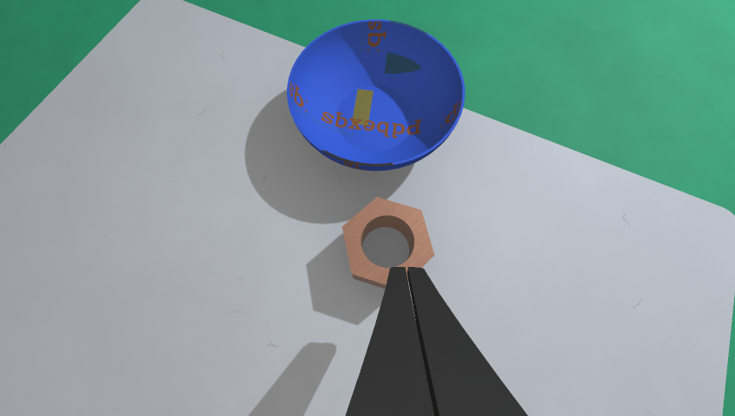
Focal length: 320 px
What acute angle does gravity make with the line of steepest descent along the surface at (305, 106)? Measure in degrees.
about 39°

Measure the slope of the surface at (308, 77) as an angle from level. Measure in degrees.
about 57°

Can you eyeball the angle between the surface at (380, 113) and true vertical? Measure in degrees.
about 90°

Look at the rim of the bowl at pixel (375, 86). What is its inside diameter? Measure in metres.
about 0.09m

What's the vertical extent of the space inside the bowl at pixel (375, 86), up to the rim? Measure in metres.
about 0.03m

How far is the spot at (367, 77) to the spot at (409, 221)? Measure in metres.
about 0.10m

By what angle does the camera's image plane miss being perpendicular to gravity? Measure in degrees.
about 19°

